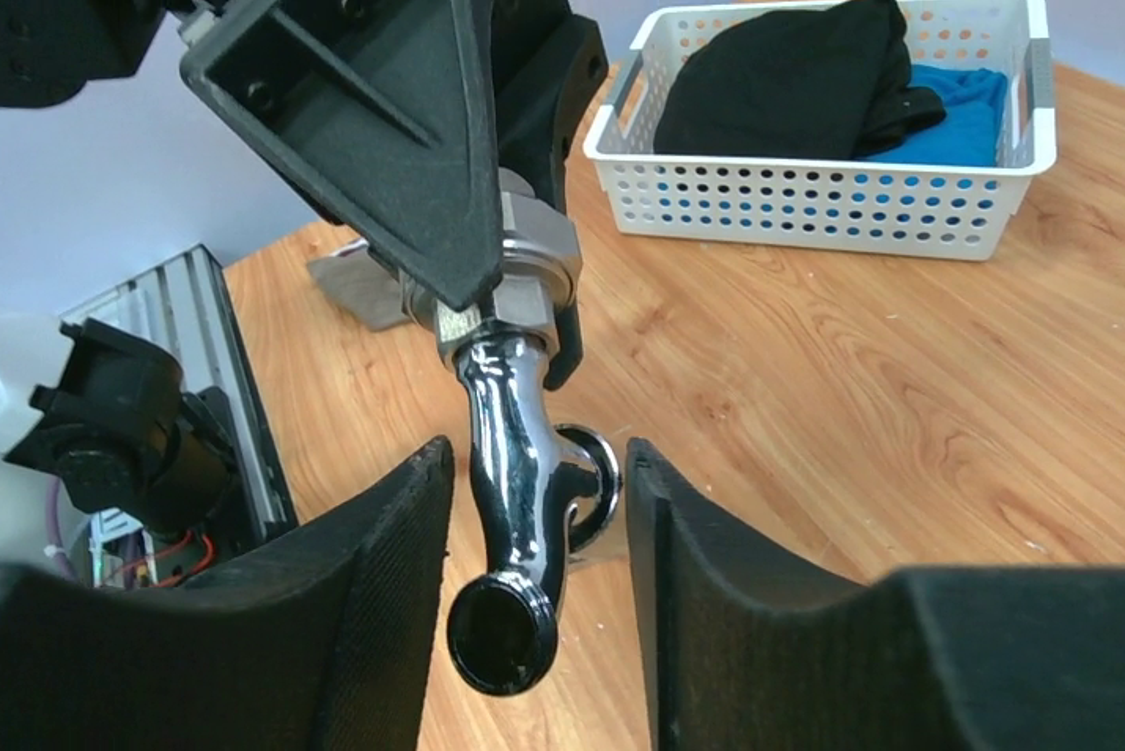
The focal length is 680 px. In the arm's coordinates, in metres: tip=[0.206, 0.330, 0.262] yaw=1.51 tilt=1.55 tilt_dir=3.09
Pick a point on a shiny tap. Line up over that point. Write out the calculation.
Shiny tap: at (513, 454)
Going straight down, the gripper lands at: (541, 458)
Error right in the image: about 0.000 m
Error up in the image: about -0.010 m
Image right, in the arm's axes = (cos(yaw), sin(yaw)) = (cos(1.51), sin(1.51)) = (0.061, 0.998)
Image up, in the arm's axes = (-sin(yaw), cos(yaw)) = (-0.998, 0.061)
Move = error right * image right + error up * image up = 0.000 * (0.061, 0.998) + (-0.010) * (-0.998, 0.061) = (0.010, -0.001) m
New position = tip + move = (0.206, 0.330) + (0.010, -0.001) = (0.216, 0.329) m
Length of the move = sqrt(0.010^2 + (-0.001)^2) = 0.010 m
Already lined up (within 0.02 m)? 0.010 < 0.02, so yes
